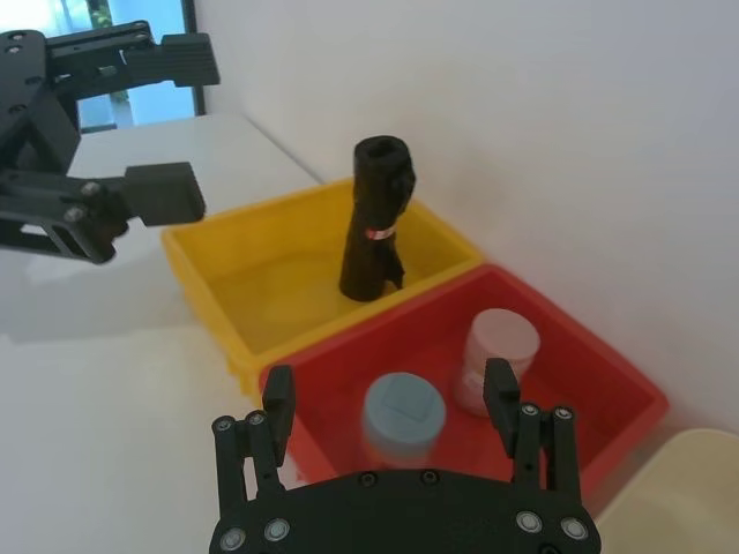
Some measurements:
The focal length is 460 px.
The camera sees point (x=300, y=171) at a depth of 23.9 in.
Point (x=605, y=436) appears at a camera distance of 13.9 in.
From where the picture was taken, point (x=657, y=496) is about 12.8 in away.
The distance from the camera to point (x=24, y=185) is 5.2 in.
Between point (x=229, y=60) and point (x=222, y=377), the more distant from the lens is point (x=229, y=60).
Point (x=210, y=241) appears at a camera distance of 16.4 in.
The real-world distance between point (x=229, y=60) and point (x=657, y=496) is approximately 30.3 in.
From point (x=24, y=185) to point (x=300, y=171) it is 19.3 in.
